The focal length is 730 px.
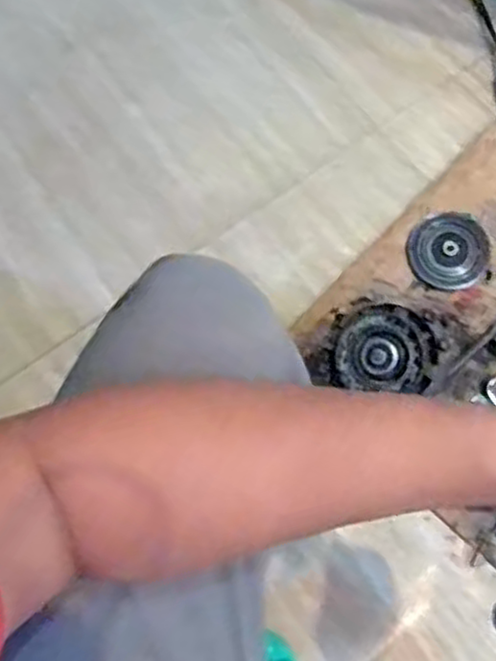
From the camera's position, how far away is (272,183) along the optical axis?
3.255ft

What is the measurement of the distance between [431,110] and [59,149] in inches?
20.90

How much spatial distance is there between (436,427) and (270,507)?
8.1cm

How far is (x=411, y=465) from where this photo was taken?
31.1 cm

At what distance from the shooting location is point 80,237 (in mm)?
995

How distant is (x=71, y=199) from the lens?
1.025 metres

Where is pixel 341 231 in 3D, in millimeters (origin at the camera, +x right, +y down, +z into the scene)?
(126, -134, 961)

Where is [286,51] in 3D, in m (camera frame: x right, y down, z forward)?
(0.060, -0.422, 1.082)

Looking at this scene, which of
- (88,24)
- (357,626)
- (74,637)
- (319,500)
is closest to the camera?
(319,500)

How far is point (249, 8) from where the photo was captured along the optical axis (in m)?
1.111

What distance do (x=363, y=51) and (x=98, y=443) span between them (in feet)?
2.957

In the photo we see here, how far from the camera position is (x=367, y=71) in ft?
3.433

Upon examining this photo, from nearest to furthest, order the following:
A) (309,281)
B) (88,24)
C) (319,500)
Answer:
(319,500) → (309,281) → (88,24)

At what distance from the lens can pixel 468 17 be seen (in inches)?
41.72

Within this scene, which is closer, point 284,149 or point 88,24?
point 284,149

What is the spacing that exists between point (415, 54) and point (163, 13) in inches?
15.36

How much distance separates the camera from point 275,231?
0.977 metres

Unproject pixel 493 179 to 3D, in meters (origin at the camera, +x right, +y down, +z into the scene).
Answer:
(0.334, -0.206, 0.952)

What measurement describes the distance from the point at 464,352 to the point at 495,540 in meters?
0.224

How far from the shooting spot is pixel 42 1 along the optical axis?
1124mm

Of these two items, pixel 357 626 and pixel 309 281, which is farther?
pixel 309 281

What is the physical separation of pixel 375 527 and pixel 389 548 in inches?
1.09

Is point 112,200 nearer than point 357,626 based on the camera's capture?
No
